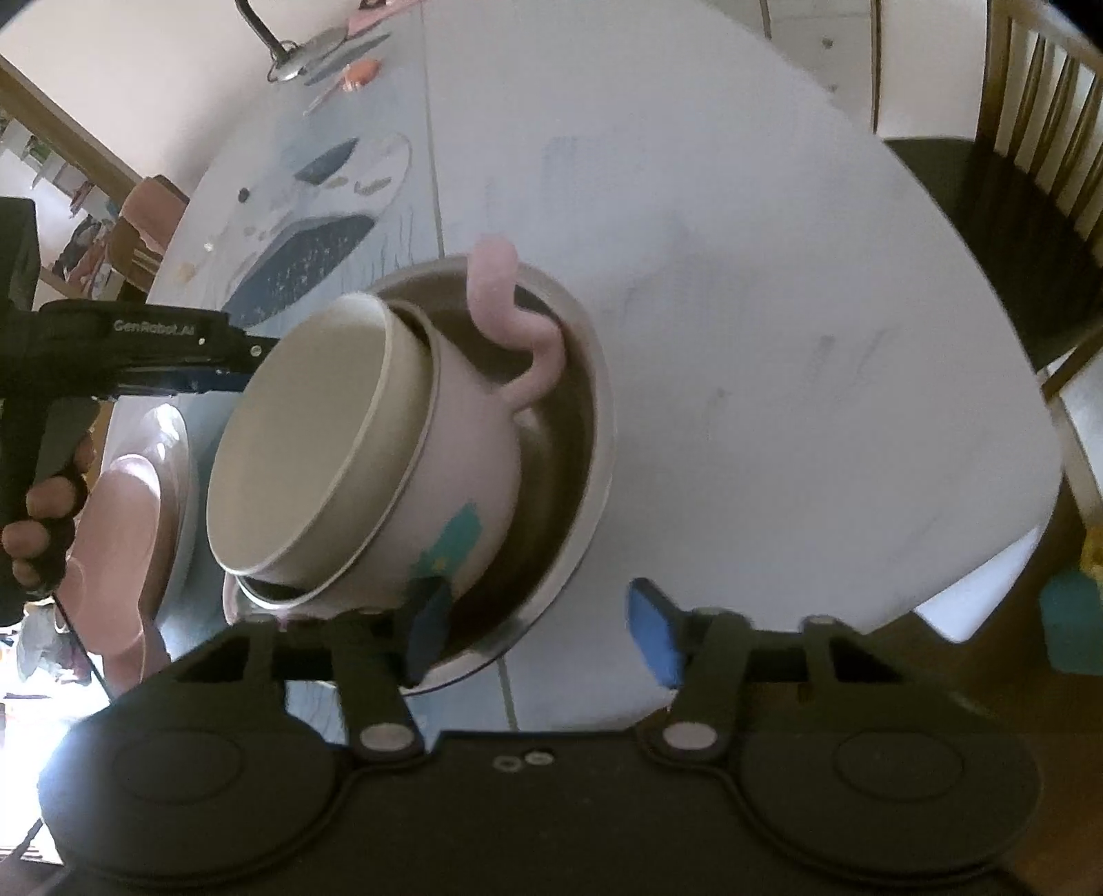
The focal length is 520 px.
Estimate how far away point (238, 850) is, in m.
0.032
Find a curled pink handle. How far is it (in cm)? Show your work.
Pixel: (511, 318)
Opposite edges: (484, 237), (542, 397)
Size in pixels = sqrt((542 - 484)**2 + (397 - 237)**2) = 170 px
True size ~ 5.7 cm
Distance from the camera = focal length * true size / size in pixels = 520 * 5.7 / 170 = 17.4 cm
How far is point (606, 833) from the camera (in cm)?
4.1
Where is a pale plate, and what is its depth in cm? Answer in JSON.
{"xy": [181, 455], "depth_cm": 30.1}
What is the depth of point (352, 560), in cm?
12.3
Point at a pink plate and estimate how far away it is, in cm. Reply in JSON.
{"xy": [118, 545], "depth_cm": 31.9}
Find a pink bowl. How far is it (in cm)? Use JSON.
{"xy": [476, 476], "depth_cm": 14.3}
